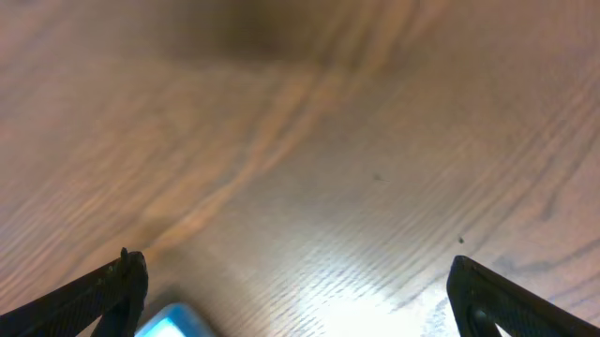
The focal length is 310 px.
**Find the depth of the spot at pixel (x=329, y=90).**
24.6 cm

**I need to know: is the spot at pixel (x=29, y=128) nearer the camera than the spot at pixel (x=458, y=38) is?**
no

**quick q: the spot at pixel (x=334, y=115) under 33 cm from the cam?**
yes

**distance from the spot at pixel (x=329, y=90) to the spot at pixel (x=458, y=38)?**
10.7 cm

